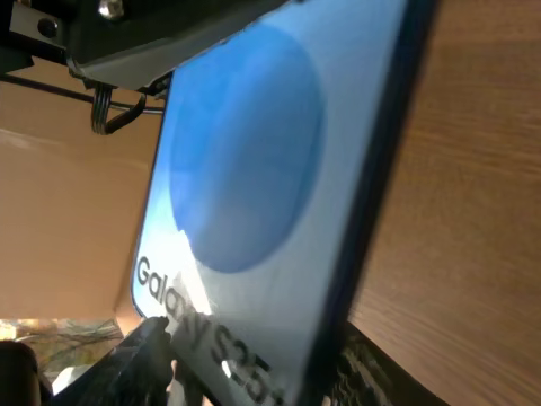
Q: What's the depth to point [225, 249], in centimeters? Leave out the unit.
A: 8.5
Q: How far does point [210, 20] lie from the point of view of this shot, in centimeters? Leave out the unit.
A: 7.9
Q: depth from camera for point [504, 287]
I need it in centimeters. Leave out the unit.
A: 27.8
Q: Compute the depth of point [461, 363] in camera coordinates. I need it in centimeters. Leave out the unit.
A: 29.1
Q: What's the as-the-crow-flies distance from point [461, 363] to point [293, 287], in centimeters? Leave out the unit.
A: 28.6
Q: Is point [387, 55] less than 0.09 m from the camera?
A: Yes.
